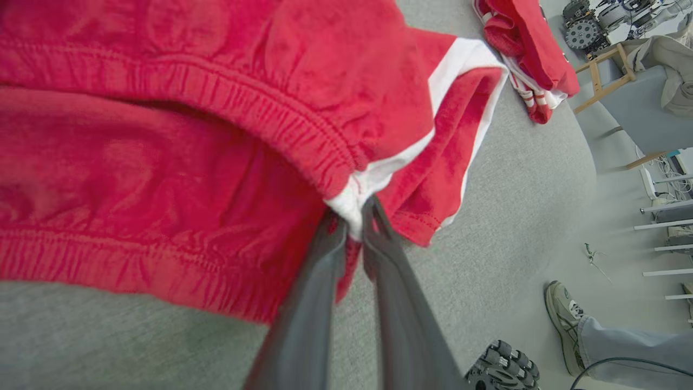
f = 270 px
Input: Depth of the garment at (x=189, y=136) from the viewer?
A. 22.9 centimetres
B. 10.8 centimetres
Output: B. 10.8 centimetres
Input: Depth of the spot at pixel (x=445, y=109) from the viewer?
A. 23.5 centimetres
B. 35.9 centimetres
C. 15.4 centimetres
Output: C. 15.4 centimetres
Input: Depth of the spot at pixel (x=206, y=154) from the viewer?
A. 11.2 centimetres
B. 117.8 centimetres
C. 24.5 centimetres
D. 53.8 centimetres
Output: A. 11.2 centimetres
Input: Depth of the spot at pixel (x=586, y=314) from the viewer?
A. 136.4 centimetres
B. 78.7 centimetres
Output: B. 78.7 centimetres
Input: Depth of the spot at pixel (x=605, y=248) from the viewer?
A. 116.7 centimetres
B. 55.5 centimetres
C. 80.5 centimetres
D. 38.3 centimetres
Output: A. 116.7 centimetres
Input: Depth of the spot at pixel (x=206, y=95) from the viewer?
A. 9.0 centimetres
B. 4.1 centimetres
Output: A. 9.0 centimetres
